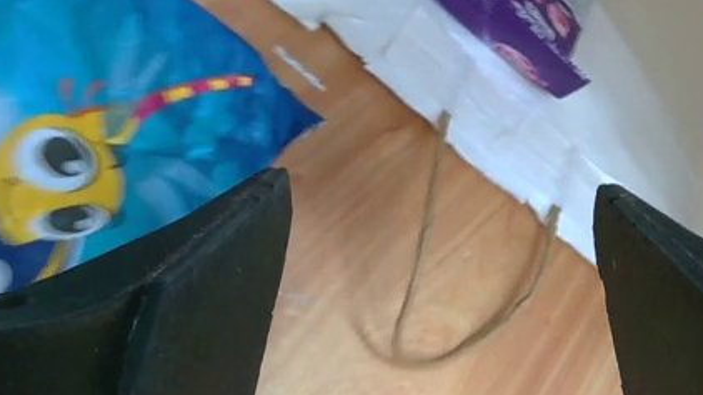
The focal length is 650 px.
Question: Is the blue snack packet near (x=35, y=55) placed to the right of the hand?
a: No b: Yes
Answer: a

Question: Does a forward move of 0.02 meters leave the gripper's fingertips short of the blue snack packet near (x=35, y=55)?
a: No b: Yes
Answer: b

